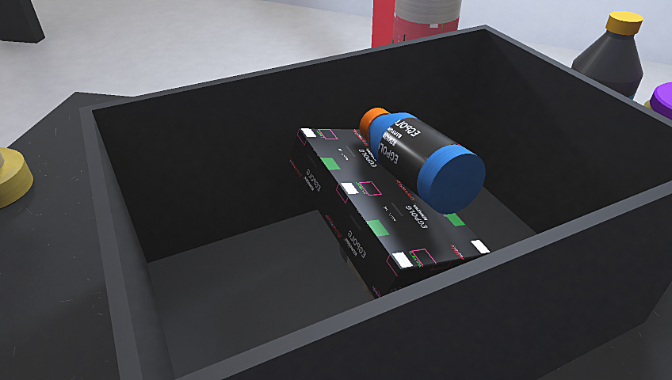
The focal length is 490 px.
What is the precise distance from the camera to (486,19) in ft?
8.701

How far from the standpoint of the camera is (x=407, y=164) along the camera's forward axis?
34.4cm

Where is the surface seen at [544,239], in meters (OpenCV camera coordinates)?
(0.110, 0.026, 0.258)

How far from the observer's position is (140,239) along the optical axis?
0.450 metres

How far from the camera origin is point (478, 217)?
0.519 metres

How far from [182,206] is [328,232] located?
14.5 cm

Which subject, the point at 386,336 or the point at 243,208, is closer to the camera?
the point at 386,336

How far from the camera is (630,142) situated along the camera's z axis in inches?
14.80

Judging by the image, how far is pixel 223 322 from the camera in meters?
0.417

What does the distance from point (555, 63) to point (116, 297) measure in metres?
0.384

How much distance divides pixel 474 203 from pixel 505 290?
0.919 feet

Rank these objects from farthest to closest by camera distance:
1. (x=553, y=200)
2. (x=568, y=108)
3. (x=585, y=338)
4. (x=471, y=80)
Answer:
(x=471, y=80)
(x=553, y=200)
(x=568, y=108)
(x=585, y=338)

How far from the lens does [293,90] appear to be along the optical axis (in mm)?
430

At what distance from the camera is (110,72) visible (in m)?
2.366

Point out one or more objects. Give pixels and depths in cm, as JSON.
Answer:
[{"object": "bottle", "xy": [424, 159], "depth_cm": 33.2}, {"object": "box", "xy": [377, 213], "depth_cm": 34.6}]

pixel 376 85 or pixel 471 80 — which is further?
pixel 471 80

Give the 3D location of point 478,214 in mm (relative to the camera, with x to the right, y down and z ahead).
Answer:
(151, 26, 523)

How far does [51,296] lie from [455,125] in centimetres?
43.7
